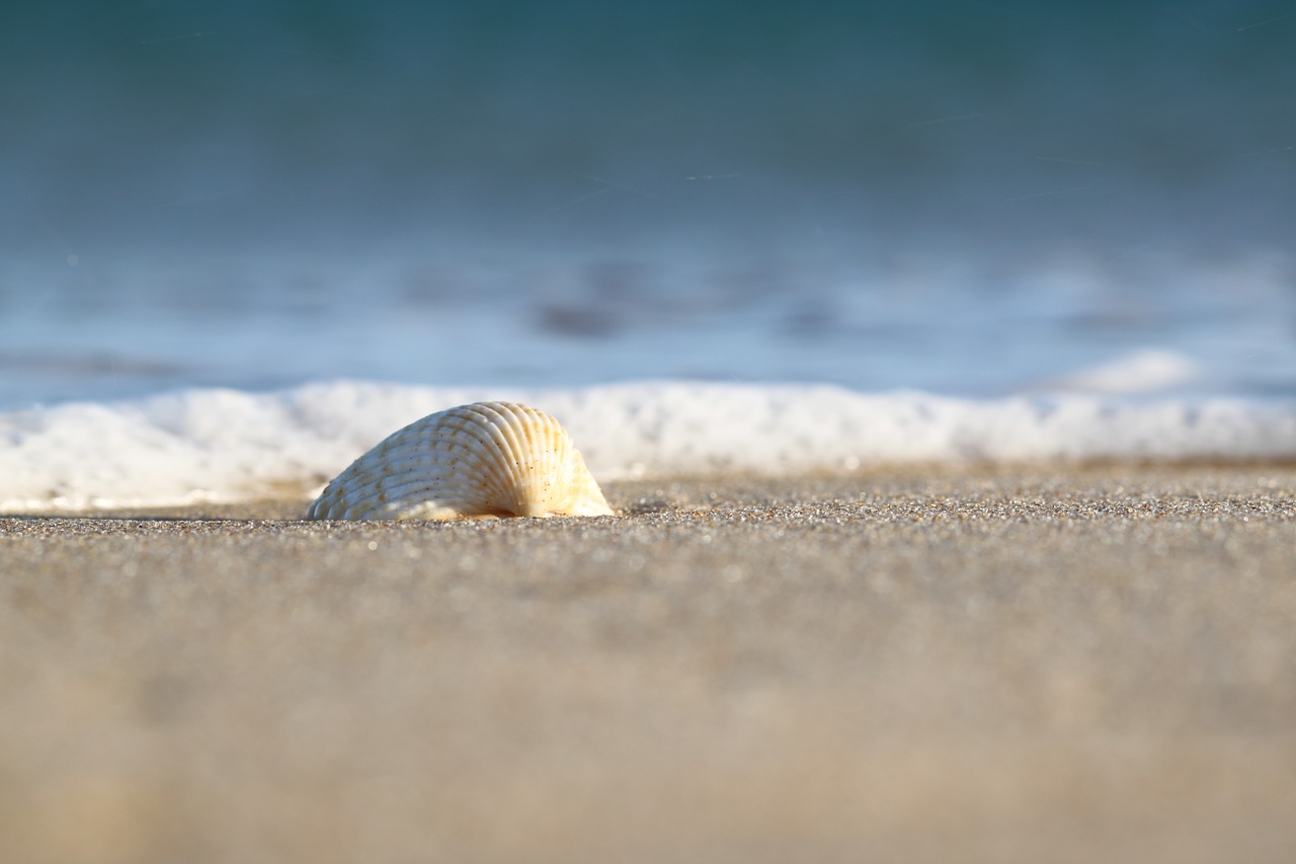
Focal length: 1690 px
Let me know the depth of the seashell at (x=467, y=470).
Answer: Maybe 25 cm.
